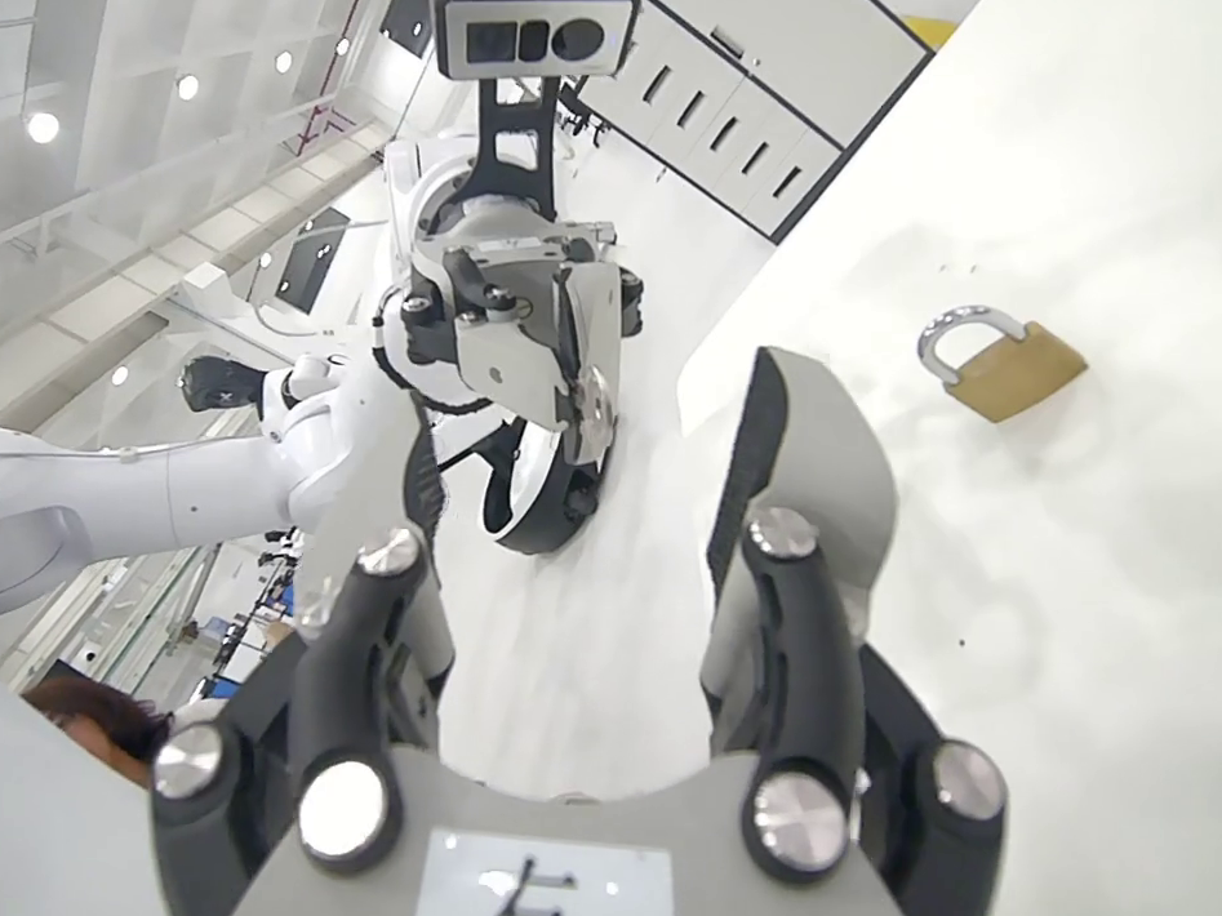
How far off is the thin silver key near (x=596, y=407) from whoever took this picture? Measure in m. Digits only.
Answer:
0.176
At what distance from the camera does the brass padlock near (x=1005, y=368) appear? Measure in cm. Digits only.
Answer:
25.3
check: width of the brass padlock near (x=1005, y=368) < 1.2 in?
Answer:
no
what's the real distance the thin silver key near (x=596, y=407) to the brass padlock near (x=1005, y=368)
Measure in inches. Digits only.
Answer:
7.6
